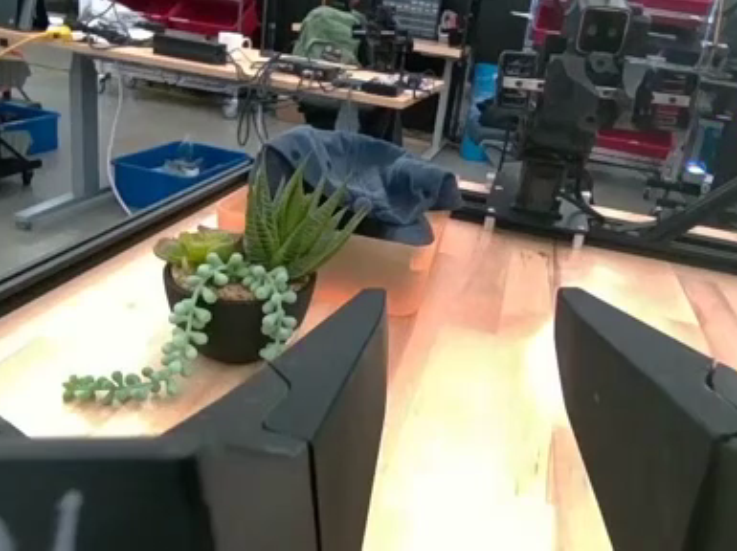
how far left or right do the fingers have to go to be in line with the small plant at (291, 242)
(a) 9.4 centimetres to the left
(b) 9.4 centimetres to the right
a

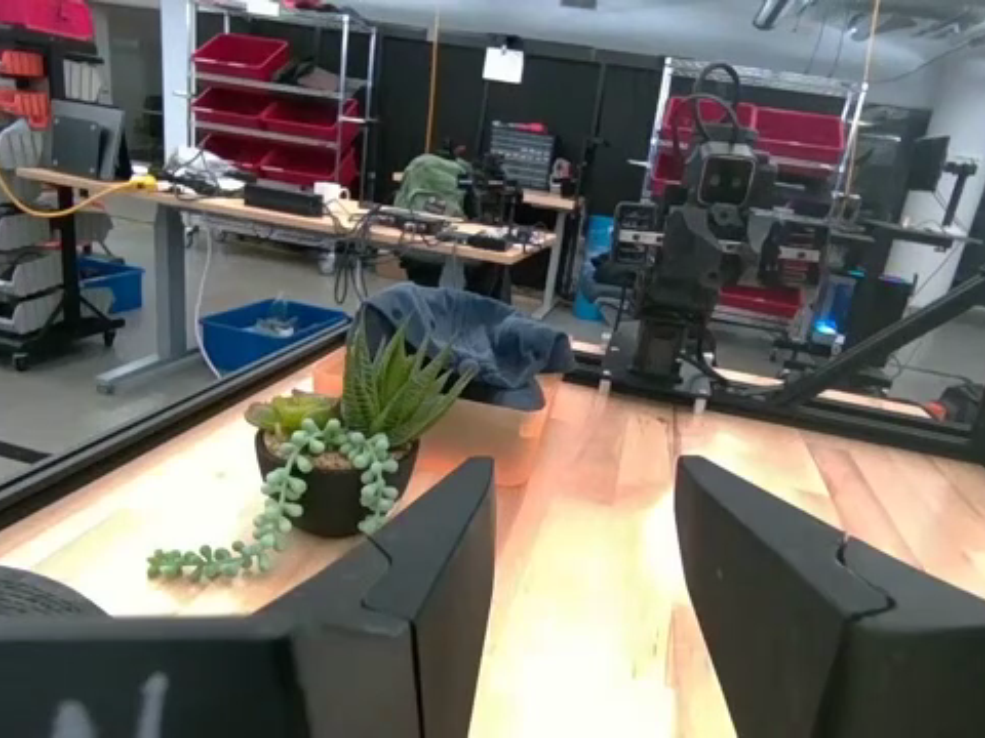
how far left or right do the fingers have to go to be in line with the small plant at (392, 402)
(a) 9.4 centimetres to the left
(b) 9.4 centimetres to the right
a

